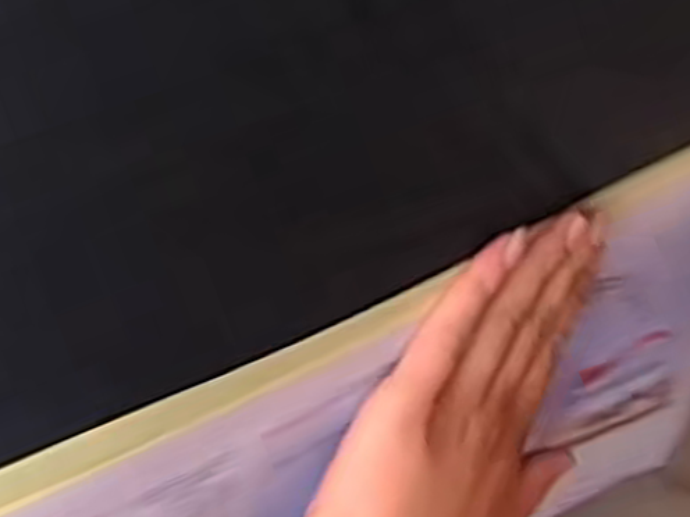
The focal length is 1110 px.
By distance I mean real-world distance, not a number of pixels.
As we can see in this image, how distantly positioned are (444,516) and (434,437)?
0.028 metres

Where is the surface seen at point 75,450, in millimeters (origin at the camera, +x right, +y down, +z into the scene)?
(-79, 57, 327)

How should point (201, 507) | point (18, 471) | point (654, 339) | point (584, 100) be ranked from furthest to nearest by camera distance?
1. point (654, 339)
2. point (584, 100)
3. point (201, 507)
4. point (18, 471)

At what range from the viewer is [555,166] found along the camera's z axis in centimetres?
41.9

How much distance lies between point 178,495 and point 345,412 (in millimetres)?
74

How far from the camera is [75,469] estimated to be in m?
0.327

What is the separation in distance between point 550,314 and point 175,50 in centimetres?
17.5

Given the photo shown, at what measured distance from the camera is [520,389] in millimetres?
431

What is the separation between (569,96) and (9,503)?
0.240m

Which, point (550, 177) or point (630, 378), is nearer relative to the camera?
point (550, 177)

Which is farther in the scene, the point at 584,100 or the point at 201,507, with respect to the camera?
the point at 584,100

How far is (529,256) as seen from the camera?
415mm

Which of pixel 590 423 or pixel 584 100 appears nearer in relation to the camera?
pixel 584 100

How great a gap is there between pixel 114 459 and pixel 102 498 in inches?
0.49

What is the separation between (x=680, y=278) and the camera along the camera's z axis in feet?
1.915

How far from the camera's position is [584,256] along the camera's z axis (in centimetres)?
43.8

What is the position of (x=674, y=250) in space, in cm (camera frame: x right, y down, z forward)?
(16.9, -0.4, 57.0)

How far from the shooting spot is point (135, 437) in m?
0.342

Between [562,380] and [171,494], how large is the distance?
0.807 ft

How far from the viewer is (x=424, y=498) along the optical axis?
1.284 ft

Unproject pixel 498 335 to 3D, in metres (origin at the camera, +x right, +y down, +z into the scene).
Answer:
(0.057, 0.029, 0.412)

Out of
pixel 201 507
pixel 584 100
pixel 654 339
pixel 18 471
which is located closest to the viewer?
pixel 18 471

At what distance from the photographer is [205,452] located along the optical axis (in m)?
0.359
